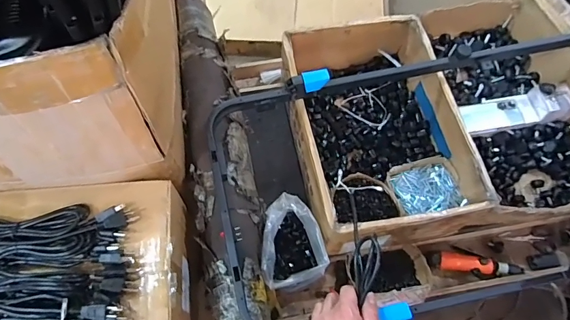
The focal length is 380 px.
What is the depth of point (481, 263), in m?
0.876
